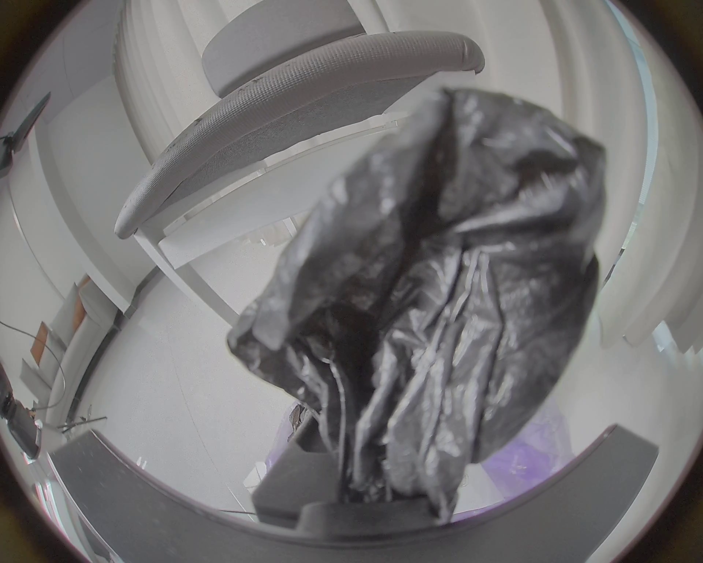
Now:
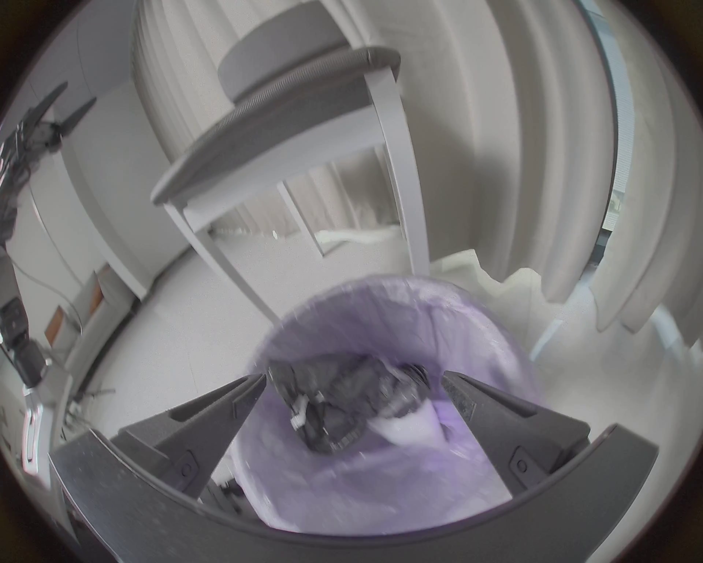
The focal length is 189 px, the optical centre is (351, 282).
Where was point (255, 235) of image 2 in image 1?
[239, 244]
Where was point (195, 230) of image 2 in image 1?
[175, 266]
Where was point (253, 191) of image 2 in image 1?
[256, 223]
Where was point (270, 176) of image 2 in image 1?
[284, 203]
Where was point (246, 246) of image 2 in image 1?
[231, 254]
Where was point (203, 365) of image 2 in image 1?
[197, 394]
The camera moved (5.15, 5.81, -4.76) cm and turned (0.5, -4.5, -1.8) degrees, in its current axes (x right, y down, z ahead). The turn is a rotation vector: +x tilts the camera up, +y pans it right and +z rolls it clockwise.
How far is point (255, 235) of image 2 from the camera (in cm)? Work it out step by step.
In image 1: (239, 244)
Lens distortion: too large to triangulate
Depth ≈ 137.9 cm
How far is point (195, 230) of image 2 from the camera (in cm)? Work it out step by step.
In image 1: (175, 266)
Lens distortion: too large to triangulate
Depth ≈ 23.9 cm
